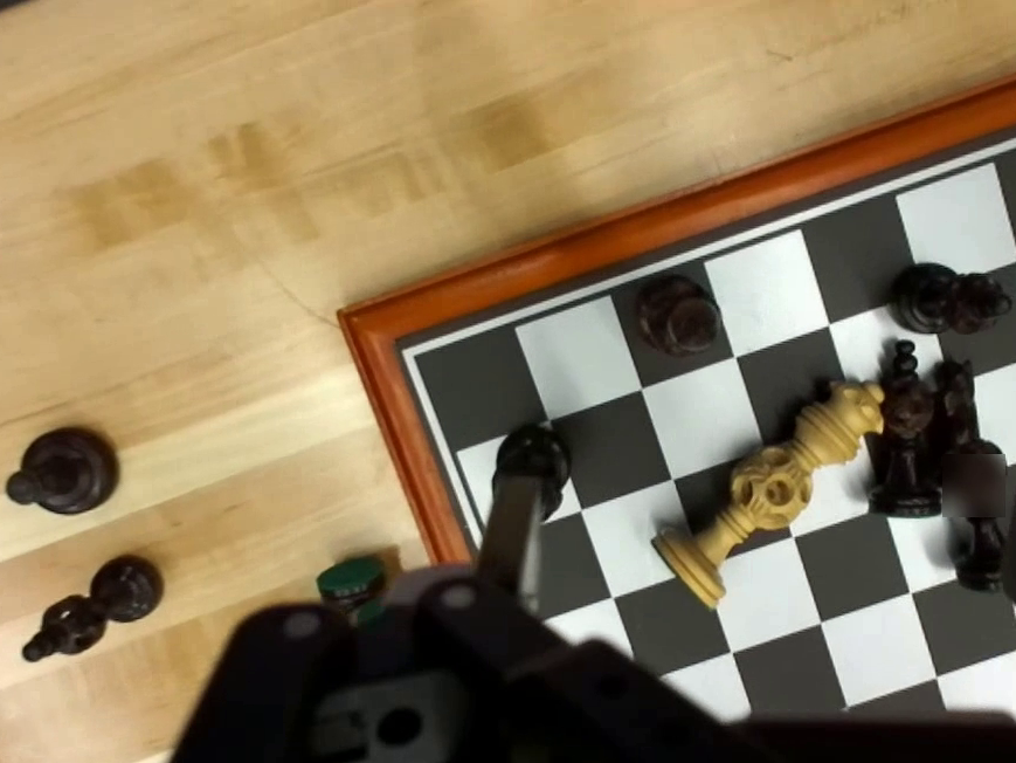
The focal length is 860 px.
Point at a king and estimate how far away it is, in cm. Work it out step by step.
Position in the image: (773, 473)
Endpoints: (680, 577), (873, 383)
Size in the image = sqrt((873 - 680)^2 + (577 - 383)^2) = 274 px
Actual size ≈ 10.4 cm
Depth = focal length * actual size / size in the image = 860 * 10.4 / 274 = 32.6 cm
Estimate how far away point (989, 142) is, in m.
0.332
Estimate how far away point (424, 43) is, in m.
0.337
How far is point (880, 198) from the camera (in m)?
0.333
